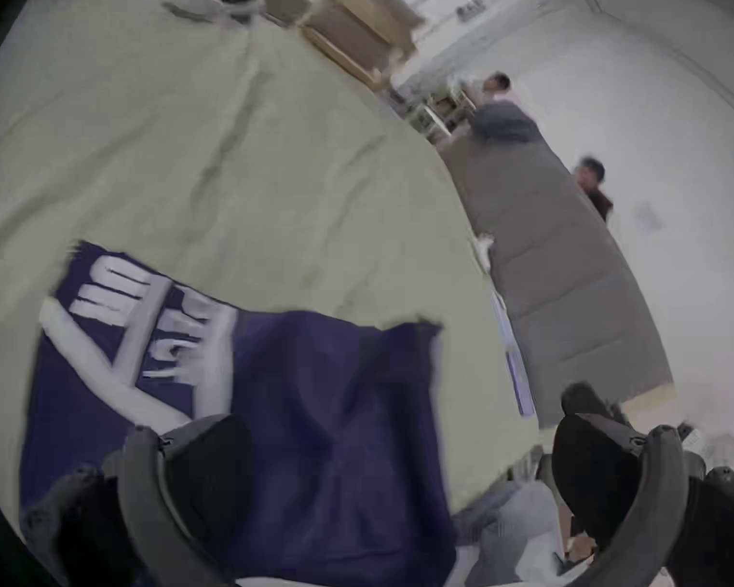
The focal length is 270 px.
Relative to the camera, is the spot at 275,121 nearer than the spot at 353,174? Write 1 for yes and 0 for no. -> 1
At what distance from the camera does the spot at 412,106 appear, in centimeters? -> Roughly 264cm
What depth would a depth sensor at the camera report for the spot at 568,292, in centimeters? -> Roughly 59cm
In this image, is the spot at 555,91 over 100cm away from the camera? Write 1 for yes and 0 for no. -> 1
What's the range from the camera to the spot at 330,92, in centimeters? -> Roughly 55cm
